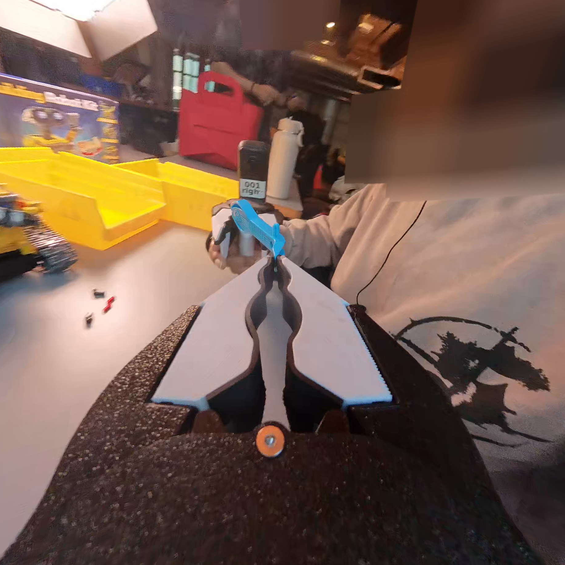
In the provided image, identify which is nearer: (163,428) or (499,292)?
(163,428)

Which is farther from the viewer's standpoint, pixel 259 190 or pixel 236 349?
pixel 259 190

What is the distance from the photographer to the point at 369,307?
355 mm

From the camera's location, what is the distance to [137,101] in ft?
2.828

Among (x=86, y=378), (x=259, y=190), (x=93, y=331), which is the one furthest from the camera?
(x=259, y=190)

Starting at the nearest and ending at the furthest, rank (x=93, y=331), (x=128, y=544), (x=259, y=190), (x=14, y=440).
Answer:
(x=128, y=544), (x=14, y=440), (x=93, y=331), (x=259, y=190)

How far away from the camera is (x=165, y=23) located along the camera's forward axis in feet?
9.389

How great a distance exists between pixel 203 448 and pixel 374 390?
0.045 m

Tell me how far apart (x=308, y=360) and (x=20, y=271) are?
459mm

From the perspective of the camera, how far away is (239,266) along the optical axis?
1.275 ft

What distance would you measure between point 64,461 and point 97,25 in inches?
36.16

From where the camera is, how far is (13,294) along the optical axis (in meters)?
0.317

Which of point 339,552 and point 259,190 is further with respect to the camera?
point 259,190

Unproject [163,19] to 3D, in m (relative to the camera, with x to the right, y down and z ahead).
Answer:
(-1.370, -3.002, 2.829)

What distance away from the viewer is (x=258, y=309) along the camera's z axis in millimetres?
103

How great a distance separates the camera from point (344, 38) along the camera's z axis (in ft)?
13.811

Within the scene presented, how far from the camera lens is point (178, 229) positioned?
2.010 ft

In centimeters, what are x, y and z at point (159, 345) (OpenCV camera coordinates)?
(-4.0, 2.0, 7.8)

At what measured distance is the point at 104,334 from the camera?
302 mm

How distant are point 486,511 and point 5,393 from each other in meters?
0.347

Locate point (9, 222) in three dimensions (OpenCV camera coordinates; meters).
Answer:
(-0.322, -0.070, 0.283)

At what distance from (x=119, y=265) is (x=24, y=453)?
30.3cm

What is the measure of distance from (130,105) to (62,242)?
74.0 centimetres
